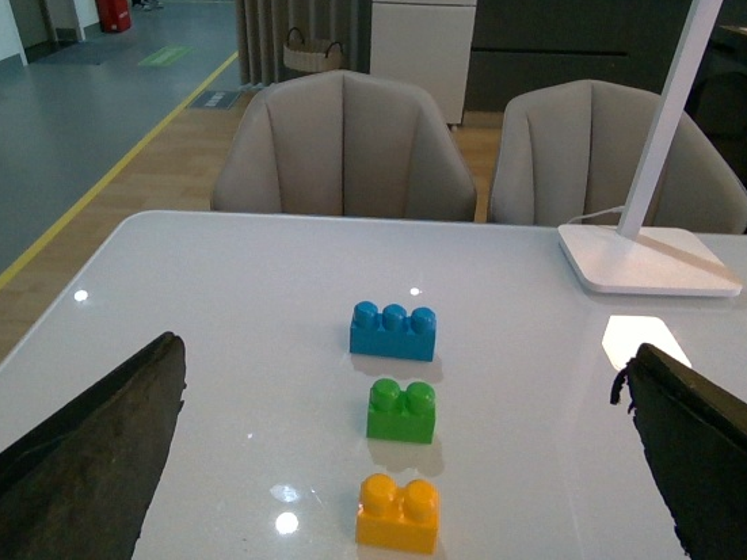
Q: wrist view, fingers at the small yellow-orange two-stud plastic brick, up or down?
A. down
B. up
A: A.
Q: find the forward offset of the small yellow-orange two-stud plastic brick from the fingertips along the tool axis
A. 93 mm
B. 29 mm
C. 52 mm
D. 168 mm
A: D.
